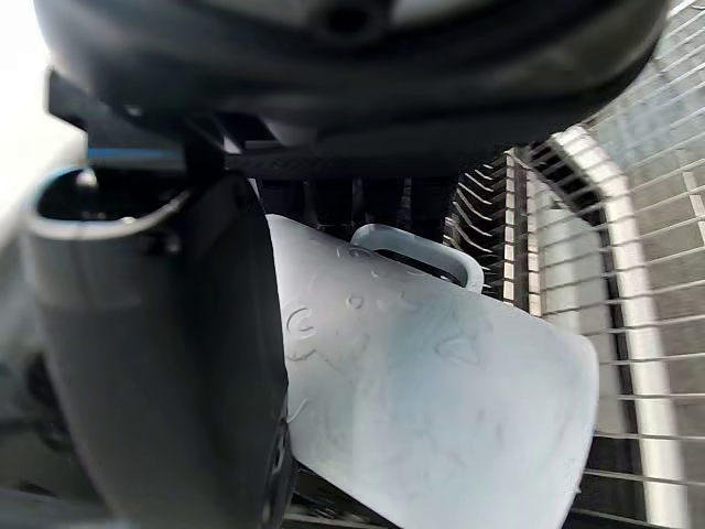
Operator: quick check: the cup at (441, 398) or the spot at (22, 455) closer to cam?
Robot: The cup at (441, 398).
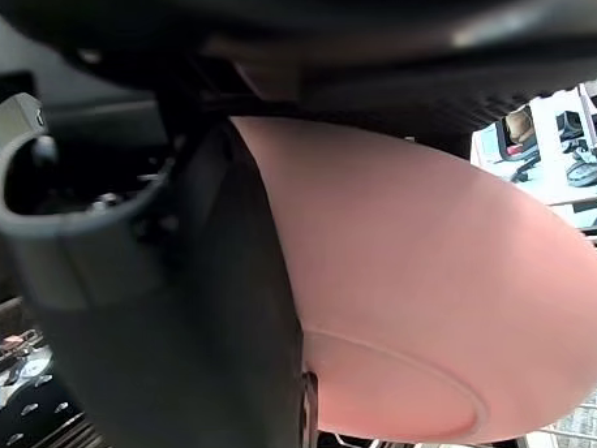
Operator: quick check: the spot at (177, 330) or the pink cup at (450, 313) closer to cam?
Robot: The spot at (177, 330).
